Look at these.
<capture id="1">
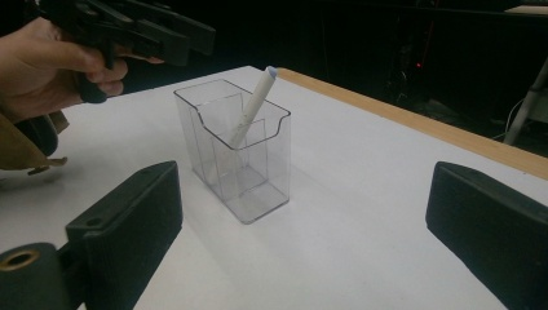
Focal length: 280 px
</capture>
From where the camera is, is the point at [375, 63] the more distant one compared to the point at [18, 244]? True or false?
True
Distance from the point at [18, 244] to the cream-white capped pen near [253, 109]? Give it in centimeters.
25 centimeters
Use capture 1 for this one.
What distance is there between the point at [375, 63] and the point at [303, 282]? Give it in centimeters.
151 centimeters
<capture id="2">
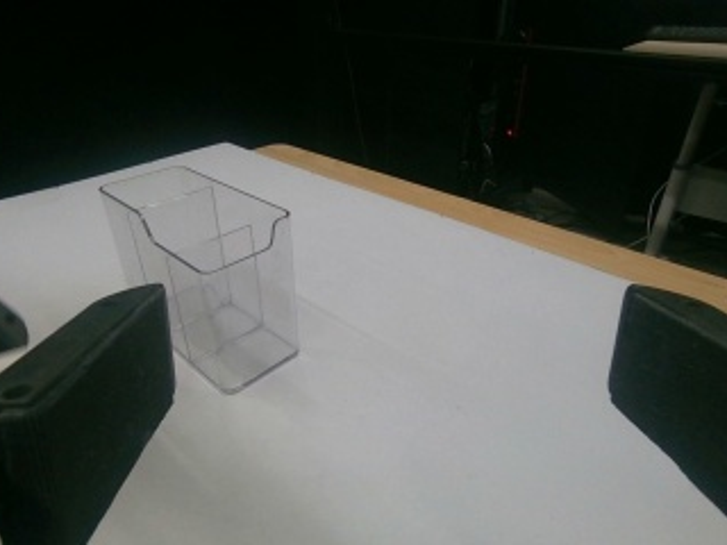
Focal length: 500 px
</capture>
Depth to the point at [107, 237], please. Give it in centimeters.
48 centimeters
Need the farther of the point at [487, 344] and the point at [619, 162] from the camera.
The point at [619, 162]
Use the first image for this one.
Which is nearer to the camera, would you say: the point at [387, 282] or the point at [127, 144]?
The point at [387, 282]
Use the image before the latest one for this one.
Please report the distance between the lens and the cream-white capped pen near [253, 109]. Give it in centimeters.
26 centimeters
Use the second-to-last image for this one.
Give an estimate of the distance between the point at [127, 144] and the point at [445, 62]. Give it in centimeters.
204 centimeters
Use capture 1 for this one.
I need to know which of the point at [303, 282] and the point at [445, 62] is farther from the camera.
The point at [445, 62]
